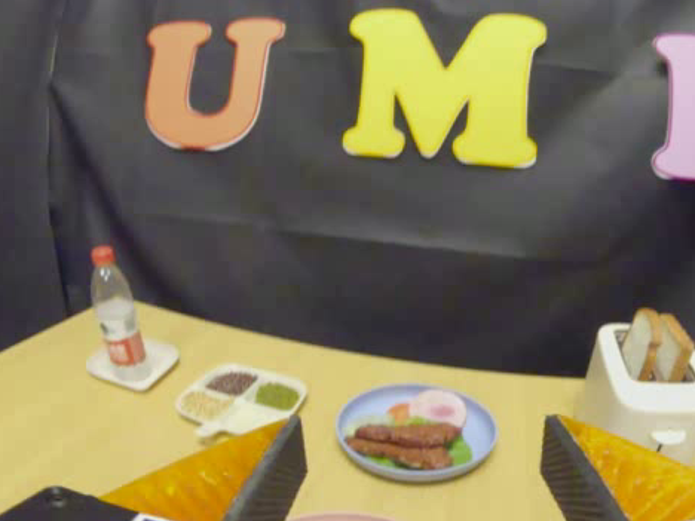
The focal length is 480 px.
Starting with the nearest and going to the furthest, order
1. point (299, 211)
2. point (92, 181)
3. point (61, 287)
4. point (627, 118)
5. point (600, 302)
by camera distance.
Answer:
point (627, 118), point (600, 302), point (299, 211), point (92, 181), point (61, 287)

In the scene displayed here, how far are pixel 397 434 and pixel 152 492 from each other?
0.47 metres

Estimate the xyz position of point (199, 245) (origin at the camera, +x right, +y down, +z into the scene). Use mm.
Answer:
(-304, -28, 948)

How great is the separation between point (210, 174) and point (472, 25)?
1.919ft

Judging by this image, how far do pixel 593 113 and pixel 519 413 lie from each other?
561mm

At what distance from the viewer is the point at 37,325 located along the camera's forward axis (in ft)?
3.38

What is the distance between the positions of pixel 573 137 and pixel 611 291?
0.32 m

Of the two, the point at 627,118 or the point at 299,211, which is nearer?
the point at 627,118

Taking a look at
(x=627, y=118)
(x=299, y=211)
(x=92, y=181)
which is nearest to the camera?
(x=627, y=118)

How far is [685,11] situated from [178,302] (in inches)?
47.31

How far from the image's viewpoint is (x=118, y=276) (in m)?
0.61

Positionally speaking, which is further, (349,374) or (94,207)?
(94,207)

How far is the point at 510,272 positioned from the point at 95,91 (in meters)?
0.96

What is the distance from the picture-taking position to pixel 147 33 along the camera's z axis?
85.9 centimetres

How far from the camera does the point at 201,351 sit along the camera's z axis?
778 mm

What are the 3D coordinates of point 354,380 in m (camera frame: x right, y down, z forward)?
(0.005, 0.213, 0.720)

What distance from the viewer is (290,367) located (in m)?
0.76

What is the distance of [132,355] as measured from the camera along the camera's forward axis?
0.64 metres

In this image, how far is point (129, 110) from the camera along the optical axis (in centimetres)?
90.6

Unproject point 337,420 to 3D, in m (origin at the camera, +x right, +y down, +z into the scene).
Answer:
(-0.019, 0.227, 0.562)

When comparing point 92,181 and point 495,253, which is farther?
point 92,181

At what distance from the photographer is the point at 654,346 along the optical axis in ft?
1.41

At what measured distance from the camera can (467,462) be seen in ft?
1.65
